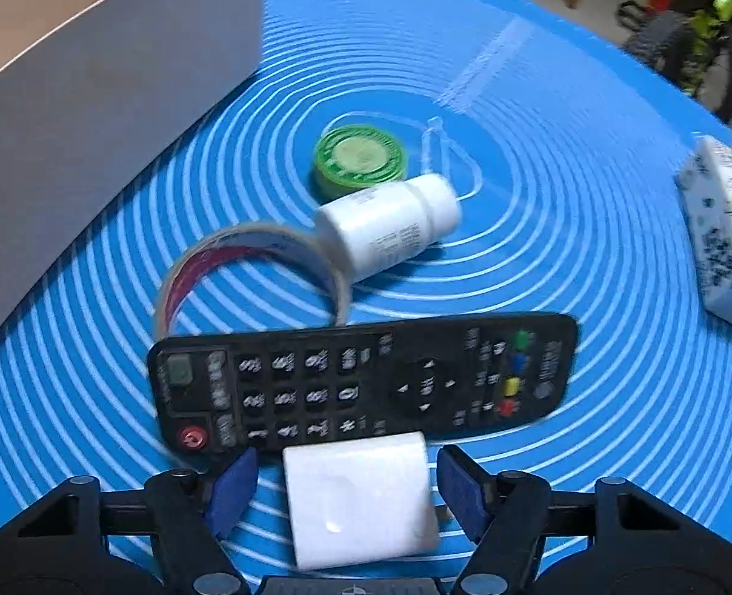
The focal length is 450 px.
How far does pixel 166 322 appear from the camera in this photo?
18.5cm

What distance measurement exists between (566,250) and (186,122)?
23.2 cm

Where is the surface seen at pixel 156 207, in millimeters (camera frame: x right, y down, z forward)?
(-113, -51, 225)

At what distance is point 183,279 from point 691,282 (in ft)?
0.99

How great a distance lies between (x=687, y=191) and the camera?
27.2 centimetres

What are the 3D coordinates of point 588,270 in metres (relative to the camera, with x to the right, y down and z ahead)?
(0.125, -0.018, 0.234)

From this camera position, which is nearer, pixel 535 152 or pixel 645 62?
pixel 535 152

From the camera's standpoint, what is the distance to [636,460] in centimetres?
18.4

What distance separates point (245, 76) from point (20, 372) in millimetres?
223

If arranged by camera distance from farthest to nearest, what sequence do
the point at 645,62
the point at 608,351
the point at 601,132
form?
the point at 645,62
the point at 601,132
the point at 608,351

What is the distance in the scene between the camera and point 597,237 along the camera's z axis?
0.25m

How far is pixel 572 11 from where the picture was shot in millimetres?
1457

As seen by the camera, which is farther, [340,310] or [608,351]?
[608,351]

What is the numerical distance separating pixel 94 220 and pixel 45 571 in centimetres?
21.7

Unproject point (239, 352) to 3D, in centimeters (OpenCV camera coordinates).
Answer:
(-3.9, 1.7, 13.5)

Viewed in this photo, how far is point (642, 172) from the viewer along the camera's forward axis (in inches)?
11.32

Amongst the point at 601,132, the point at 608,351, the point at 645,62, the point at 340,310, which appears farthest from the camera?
the point at 645,62

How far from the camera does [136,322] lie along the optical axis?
19.3 centimetres

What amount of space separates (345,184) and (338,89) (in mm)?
107

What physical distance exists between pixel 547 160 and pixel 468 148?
56 millimetres

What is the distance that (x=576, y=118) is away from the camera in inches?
12.00

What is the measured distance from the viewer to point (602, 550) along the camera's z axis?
0.06 meters

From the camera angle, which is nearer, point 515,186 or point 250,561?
point 250,561
